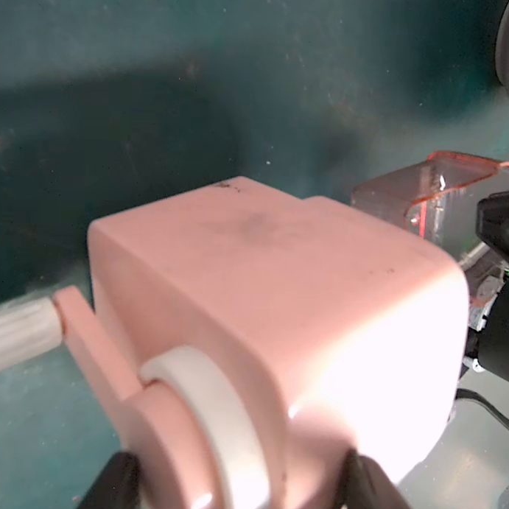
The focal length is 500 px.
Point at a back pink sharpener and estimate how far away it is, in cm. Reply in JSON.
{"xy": [267, 348], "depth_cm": 8.2}
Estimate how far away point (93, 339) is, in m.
0.103
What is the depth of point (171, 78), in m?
0.134
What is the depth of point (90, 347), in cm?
10.1
